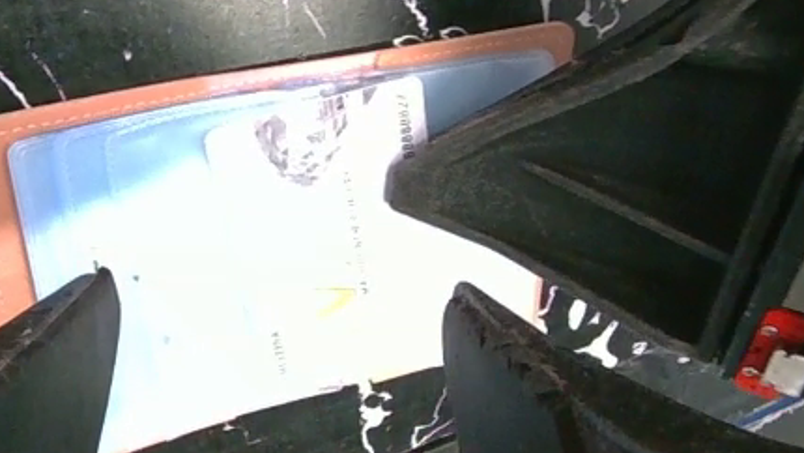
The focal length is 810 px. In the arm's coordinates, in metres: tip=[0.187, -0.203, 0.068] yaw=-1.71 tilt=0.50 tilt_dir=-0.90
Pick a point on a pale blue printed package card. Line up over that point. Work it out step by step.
Pale blue printed package card: at (210, 195)
Going straight down, the gripper lands at: (195, 162)
Error right in the picture ≈ 0.003 m
Error up in the picture ≈ -0.010 m
Picture right, in the arm's axes = (cos(yaw), sin(yaw)) = (cos(-1.71), sin(-1.71)) = (-0.139, -0.990)
Picture up, in the arm's axes = (-sin(yaw), cos(yaw)) = (0.990, -0.139)
Move = error right * picture right + error up * picture up = 0.003 * (-0.139, -0.990) + (-0.010) * (0.990, -0.139) = (-0.010, -0.002) m
New position = tip + move = (0.187, -0.203) + (-0.010, -0.002) = (0.177, -0.205) m
Length of the move = sqrt((-0.010)^2 + (-0.002)^2) = 0.010 m
Lined up to begin with (within 0.02 m)? 0.010 < 0.02, so yes
